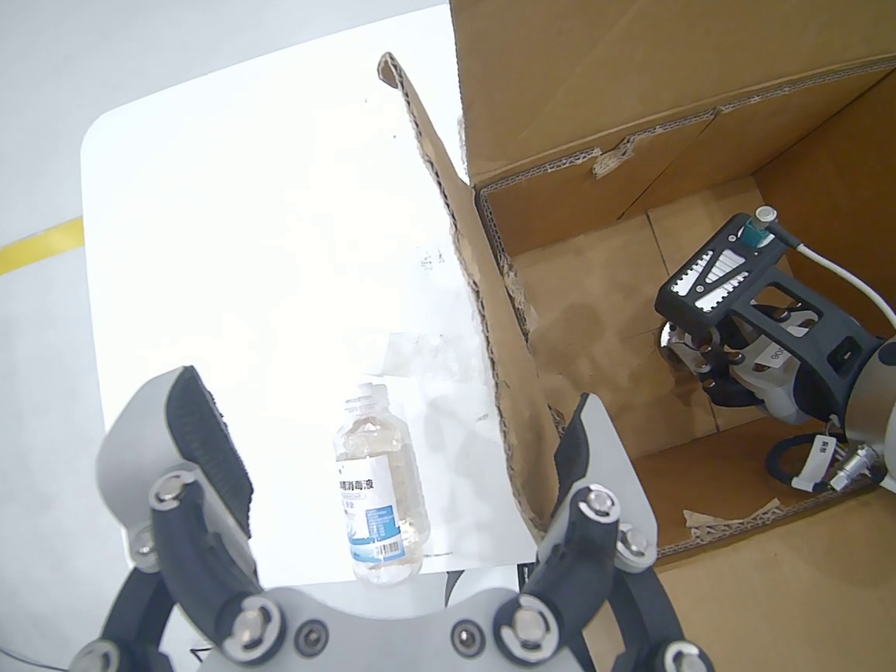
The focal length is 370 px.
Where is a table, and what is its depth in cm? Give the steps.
Location: (223, 238)
Endpoints: (251, 62), (335, 580)
Size in pixels = sqrt((335 - 251)^2 + (580 - 62)^2) = 525 px
Actual size: about 58.3 cm
Depth = focal length * actual size / size in pixels = 370 * 58.3 / 525 = 41.1 cm
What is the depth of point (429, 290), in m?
0.374
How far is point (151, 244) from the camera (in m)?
0.415
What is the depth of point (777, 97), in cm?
18.8
